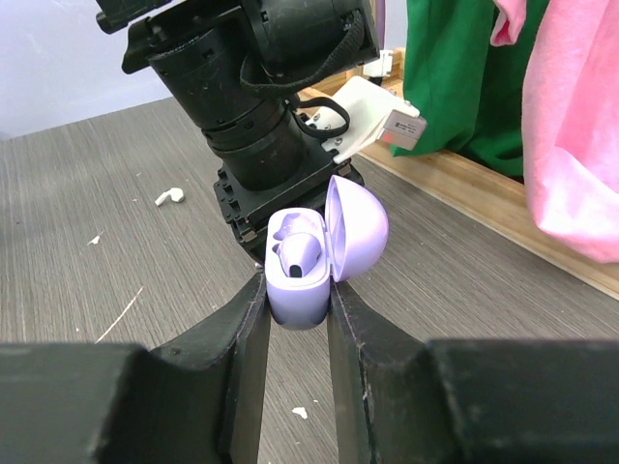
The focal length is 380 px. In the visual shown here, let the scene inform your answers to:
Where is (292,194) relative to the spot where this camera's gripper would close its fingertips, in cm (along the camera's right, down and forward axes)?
(-0.6, -4.6, 10.4)

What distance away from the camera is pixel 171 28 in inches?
7.46

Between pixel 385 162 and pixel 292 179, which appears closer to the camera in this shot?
pixel 292 179

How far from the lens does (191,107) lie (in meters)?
0.212

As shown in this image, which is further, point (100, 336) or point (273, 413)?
point (100, 336)

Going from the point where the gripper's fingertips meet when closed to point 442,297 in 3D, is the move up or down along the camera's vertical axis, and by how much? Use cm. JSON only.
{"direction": "down", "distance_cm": 3.4}

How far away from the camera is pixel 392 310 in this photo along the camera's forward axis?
31.2 centimetres

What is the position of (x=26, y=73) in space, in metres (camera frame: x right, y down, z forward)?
(-0.433, -0.253, 0.585)

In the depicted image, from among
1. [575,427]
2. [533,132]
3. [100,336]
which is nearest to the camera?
[575,427]

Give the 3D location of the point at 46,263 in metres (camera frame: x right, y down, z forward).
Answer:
(-0.252, 0.027, 0.369)

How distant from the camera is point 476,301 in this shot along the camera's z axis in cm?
31.5

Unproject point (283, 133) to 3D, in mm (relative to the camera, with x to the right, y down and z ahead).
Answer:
(-13, -64, 237)

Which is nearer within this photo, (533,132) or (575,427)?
(575,427)

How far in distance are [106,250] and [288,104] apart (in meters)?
0.253

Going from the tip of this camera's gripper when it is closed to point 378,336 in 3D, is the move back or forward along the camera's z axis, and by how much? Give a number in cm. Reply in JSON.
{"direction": "back", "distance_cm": 6.5}

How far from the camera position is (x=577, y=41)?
0.217 meters

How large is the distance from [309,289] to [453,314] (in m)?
0.233

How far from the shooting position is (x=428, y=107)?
34.5 centimetres

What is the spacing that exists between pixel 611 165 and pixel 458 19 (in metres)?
0.177

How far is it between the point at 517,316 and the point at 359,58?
0.788ft

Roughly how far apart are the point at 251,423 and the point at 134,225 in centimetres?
35.6

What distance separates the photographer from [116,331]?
0.308 meters

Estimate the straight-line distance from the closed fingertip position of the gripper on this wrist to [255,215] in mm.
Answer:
114

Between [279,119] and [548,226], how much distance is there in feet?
0.701

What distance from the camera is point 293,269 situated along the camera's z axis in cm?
11.3

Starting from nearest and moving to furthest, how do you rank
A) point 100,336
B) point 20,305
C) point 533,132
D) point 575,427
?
point 575,427 < point 533,132 < point 100,336 < point 20,305

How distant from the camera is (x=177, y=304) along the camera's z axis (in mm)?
325
